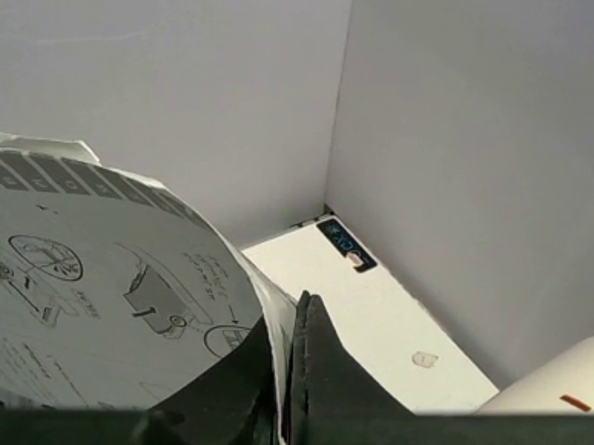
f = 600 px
In camera coordinates, the spot at x=33, y=172 has a depth of 13.7 cm.
In camera coordinates, the spot at x=458, y=257 has a depth of 72.0 cm.
In camera coordinates, the spot at x=157, y=323 has a depth of 16.7 cm.
In camera coordinates, the spot at x=140, y=247 has a depth of 14.7 cm.
